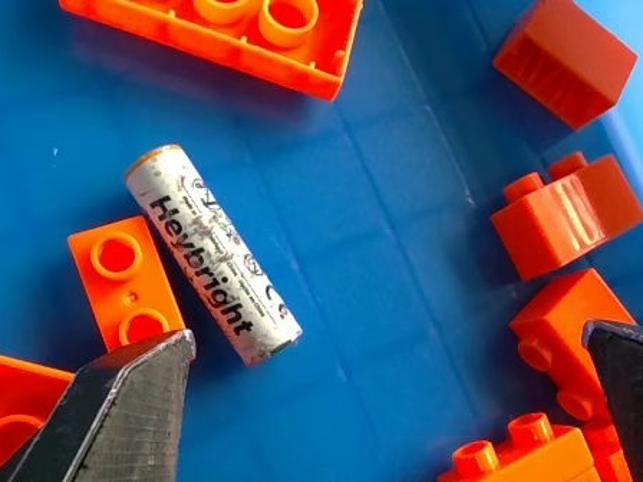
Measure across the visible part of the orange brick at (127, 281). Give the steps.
Physical size ≈ 1.4 cm
Opposite edges: (88, 295), (162, 269)
Size in the image = √((162 − 88)² + (295 − 269)²) = 78 px
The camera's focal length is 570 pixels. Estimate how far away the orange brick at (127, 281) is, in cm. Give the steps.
Depth = focal length × physical size / size in the image = 570 × 1.4 / 78 = 10.2 cm
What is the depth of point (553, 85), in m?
0.142
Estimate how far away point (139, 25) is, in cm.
11.7
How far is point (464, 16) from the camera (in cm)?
14.8
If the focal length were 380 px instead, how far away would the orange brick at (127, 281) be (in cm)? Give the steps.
Depth = focal length × physical size / size in the image = 380 × 1.4 / 78 = 6.8 cm
